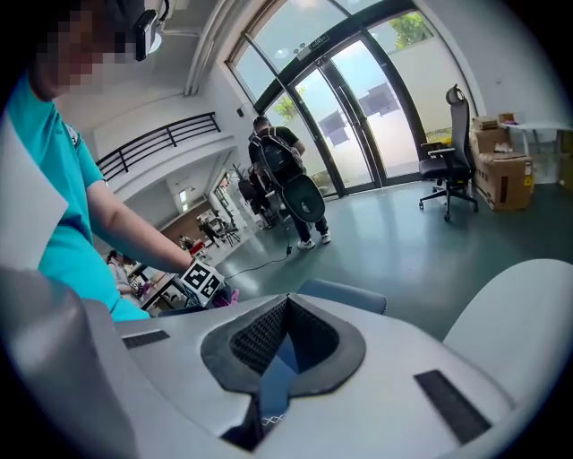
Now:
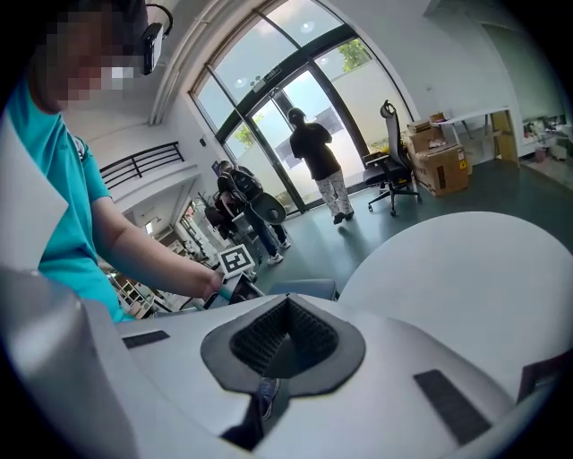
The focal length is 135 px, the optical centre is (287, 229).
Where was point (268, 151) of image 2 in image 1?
[310, 125]
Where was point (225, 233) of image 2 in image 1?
[256, 208]
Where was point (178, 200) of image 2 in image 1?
[213, 170]
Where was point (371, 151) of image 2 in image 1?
[429, 140]
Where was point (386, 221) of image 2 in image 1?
[437, 225]
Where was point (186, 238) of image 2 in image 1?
[219, 208]
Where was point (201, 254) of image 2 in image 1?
[232, 225]
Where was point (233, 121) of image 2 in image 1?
[273, 91]
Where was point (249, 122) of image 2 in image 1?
[291, 92]
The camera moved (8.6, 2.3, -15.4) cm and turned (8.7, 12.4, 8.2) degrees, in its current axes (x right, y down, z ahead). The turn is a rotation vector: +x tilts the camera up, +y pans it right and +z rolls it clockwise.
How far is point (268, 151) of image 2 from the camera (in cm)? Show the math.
In image 1: (310, 125)
Lens distortion: too large to triangulate
Depth by eye ≈ 263.1 cm
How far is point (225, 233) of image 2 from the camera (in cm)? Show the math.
In image 1: (256, 208)
Lens distortion: small
Without the rotation = (256, 208) rotated by (-8.7, -12.4, -8.2) degrees = (222, 235)
Shift in x = 222 - 225 = -3 px, too small to triangulate
Depth by eye ≈ 313.9 cm
